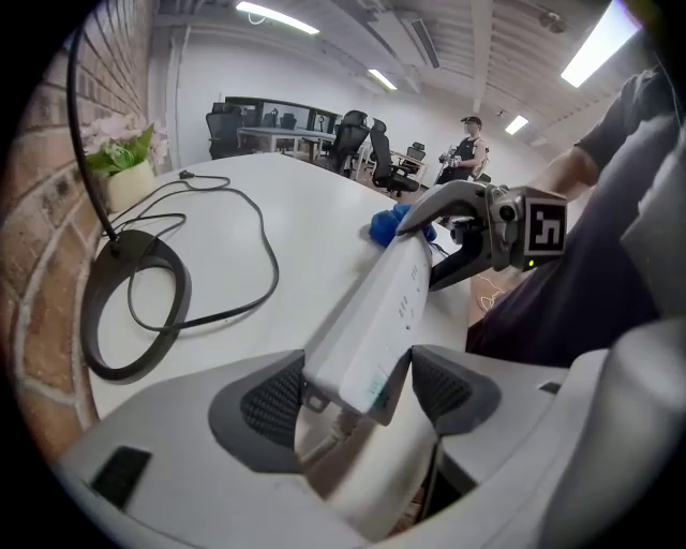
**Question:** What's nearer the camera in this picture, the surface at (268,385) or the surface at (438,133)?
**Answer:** the surface at (268,385)

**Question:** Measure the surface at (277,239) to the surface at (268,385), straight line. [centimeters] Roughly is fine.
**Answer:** 18 centimetres

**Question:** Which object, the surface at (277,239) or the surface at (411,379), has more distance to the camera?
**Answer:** the surface at (277,239)

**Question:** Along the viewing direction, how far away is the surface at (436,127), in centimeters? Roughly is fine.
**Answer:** 326 centimetres

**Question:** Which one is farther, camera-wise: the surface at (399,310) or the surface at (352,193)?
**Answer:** the surface at (352,193)

